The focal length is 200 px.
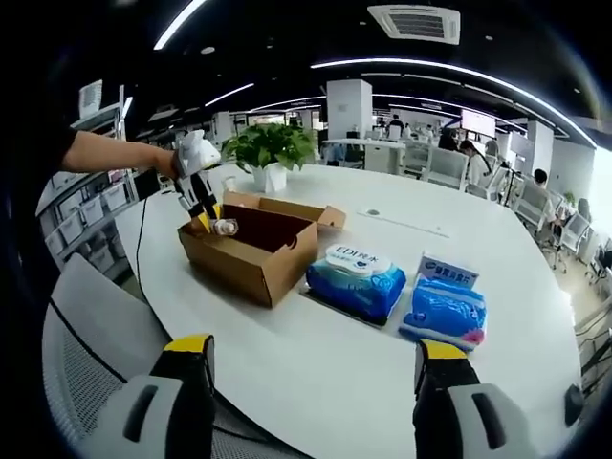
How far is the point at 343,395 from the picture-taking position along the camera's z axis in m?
0.194

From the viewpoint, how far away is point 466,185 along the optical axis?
1.748 metres

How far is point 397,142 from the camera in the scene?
4.396 meters

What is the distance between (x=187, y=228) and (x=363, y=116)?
5743 mm

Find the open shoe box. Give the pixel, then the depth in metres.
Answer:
(251, 244), 0.486 metres

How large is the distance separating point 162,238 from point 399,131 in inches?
226.05

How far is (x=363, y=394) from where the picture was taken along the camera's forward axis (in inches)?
7.58

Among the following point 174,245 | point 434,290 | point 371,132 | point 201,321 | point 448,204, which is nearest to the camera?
point 434,290

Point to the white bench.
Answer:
(382, 360)

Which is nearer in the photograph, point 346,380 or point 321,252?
point 346,380

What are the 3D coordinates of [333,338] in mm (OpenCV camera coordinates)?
(24, 132, 267)

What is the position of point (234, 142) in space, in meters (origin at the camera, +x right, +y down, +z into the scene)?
(-0.327, -0.417, 0.686)

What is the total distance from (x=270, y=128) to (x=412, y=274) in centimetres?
68.4

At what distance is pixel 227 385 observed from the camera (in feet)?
0.657

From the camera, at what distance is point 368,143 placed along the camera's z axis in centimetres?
292.6

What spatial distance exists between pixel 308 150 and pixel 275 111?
6.349 metres

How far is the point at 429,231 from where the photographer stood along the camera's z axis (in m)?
0.505

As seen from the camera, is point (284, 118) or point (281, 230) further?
point (284, 118)

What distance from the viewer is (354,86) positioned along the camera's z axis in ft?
13.617
